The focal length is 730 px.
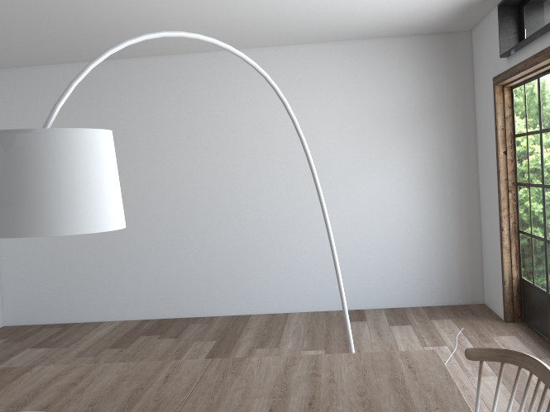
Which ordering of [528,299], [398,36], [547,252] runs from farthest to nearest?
[398,36] → [528,299] → [547,252]

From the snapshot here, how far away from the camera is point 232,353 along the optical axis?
6.21 meters

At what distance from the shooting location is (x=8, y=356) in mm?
6628

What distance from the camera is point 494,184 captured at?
6.92 m

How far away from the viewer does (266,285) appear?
7855mm

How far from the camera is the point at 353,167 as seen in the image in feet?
25.3

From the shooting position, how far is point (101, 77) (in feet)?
25.8

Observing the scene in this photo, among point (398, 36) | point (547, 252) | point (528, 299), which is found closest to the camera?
point (547, 252)

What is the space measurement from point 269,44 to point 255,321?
113 inches

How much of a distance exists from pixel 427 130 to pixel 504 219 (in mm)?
1409

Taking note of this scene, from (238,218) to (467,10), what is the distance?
3103 mm

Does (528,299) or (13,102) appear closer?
(528,299)

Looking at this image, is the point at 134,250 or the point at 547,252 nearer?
the point at 547,252

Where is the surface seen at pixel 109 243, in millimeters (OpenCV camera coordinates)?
(-1808, 416, 7959)

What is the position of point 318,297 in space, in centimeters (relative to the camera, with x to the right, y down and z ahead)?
(46, 98, 782)

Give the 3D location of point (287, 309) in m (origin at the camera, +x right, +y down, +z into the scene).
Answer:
(0.13, 1.11, 7.85)

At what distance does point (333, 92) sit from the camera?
7.70 metres

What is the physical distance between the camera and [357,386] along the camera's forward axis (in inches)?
101

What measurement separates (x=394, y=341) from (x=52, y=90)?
14.8ft

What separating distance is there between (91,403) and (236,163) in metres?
5.38

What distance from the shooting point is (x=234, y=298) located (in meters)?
7.89

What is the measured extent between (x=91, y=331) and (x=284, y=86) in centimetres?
326

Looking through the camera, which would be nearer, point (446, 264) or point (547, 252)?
point (547, 252)
